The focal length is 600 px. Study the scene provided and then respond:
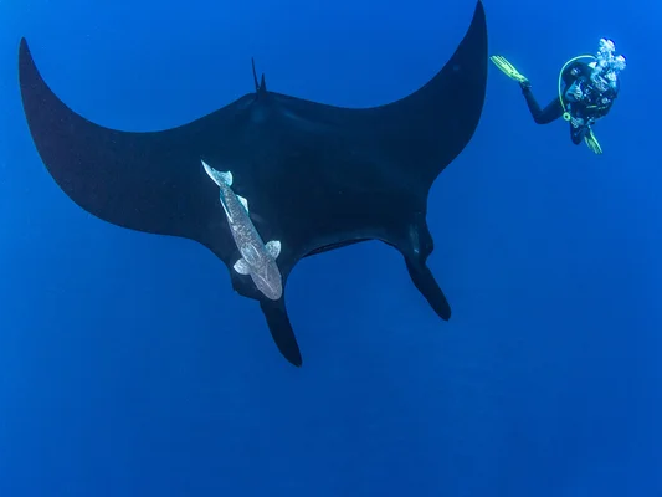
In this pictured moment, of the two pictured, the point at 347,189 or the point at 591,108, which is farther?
the point at 591,108

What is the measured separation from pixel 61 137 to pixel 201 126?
3.00ft

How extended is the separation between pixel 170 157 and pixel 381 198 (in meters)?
1.49

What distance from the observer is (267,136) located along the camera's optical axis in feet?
12.1

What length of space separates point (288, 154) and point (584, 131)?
139 inches

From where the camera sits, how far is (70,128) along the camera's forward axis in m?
3.96

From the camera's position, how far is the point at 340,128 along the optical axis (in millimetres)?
3993

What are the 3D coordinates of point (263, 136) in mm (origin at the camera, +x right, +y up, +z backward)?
(-416, 697, -3693)

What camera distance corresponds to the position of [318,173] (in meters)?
3.49

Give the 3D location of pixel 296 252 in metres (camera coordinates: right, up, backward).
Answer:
(-0.18, -0.02, -3.09)

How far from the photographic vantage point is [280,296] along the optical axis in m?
2.99

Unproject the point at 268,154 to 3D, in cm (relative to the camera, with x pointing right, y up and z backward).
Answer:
(-37, 56, -355)

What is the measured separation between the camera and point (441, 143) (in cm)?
398

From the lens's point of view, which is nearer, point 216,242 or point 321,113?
point 216,242

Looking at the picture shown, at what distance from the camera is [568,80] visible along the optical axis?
575cm

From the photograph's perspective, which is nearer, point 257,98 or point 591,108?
point 257,98

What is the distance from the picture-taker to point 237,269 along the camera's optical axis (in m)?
3.09

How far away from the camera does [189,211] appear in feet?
11.8

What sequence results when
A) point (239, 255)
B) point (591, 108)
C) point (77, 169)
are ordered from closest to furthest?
point (239, 255)
point (77, 169)
point (591, 108)

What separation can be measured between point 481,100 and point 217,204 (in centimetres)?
202

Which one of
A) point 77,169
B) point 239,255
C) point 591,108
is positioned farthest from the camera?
point 591,108

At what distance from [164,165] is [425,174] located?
170 cm

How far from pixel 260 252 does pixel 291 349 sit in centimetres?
53
